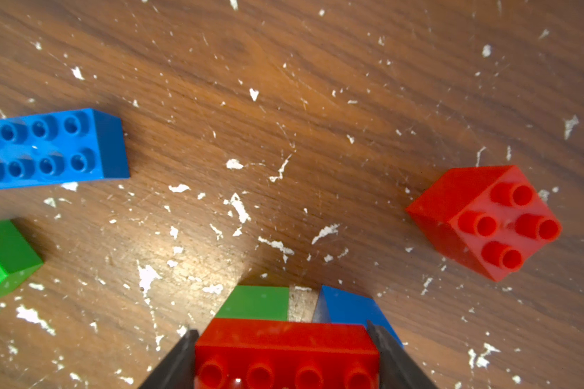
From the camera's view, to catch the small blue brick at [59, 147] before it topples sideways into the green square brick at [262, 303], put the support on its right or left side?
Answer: right
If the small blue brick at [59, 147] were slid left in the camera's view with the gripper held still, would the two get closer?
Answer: no
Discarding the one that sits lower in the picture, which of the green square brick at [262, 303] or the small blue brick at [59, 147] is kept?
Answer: the small blue brick
